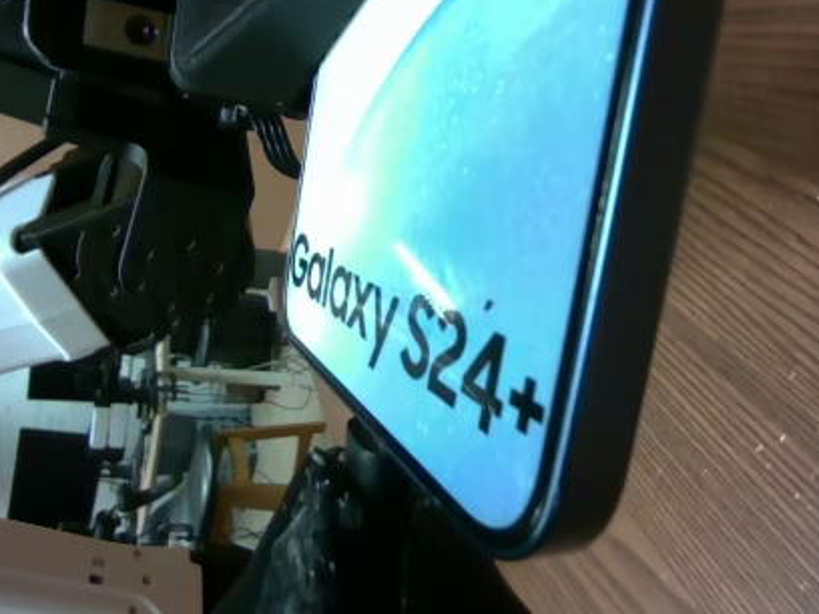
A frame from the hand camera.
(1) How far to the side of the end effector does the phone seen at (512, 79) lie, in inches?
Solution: right: 0.4 inches
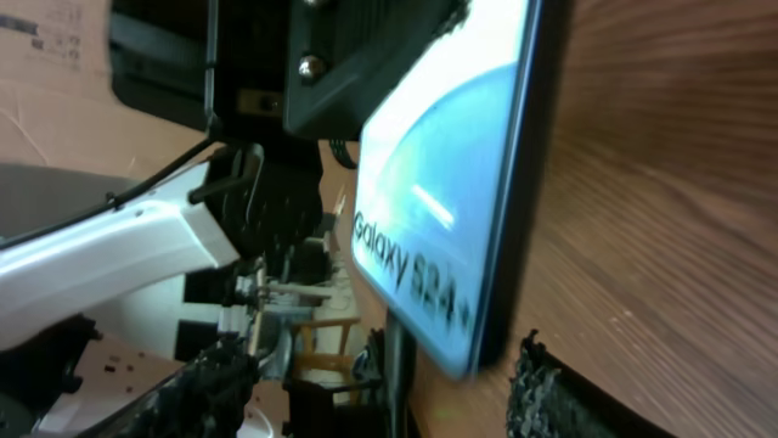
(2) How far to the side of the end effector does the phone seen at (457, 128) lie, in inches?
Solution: right: 0.6 inches
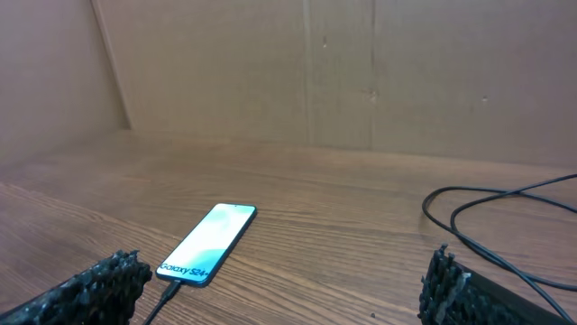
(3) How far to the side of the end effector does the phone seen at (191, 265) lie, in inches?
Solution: left: 4.7 inches
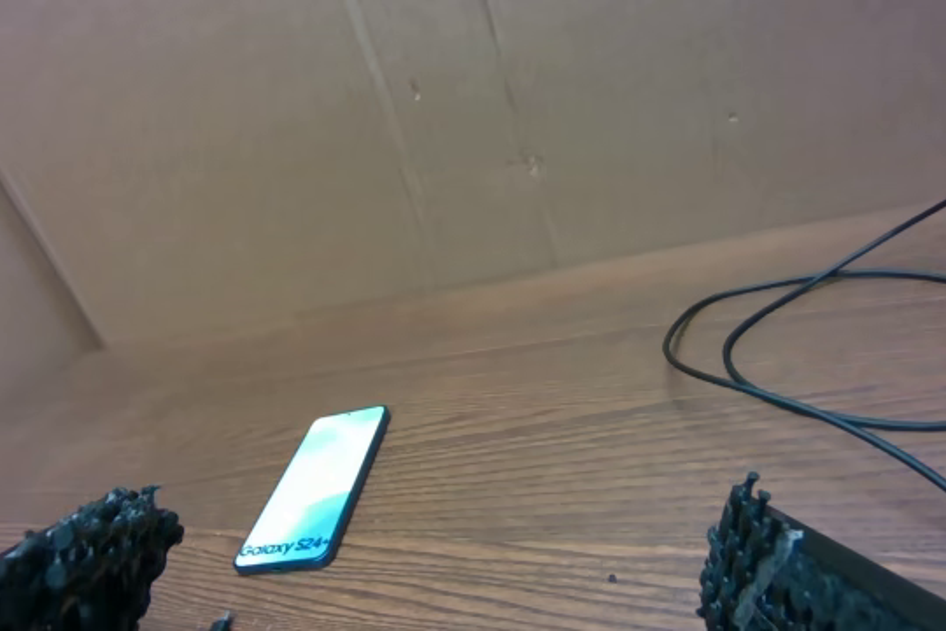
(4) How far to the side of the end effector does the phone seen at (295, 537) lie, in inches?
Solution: left: 4.0 inches
